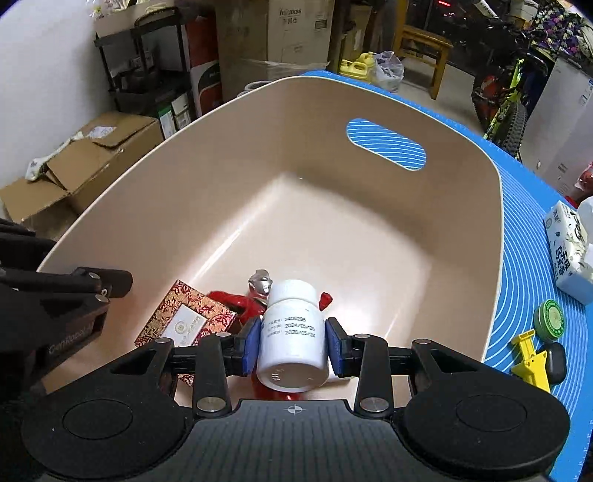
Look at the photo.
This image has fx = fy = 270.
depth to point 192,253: 22 cm
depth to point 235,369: 9 cm
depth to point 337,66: 104 cm
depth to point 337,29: 83 cm
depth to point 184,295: 18 cm
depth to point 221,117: 17 cm
